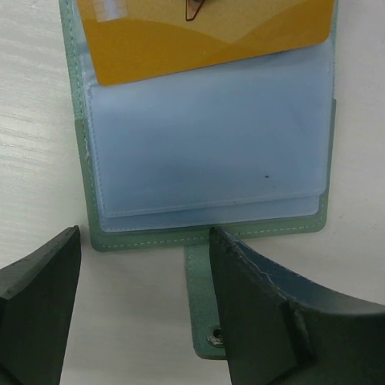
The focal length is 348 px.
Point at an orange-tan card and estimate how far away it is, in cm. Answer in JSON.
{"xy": [194, 40], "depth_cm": 11.9}
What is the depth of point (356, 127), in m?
0.145
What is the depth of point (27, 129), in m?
0.139
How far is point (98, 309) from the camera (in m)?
0.163
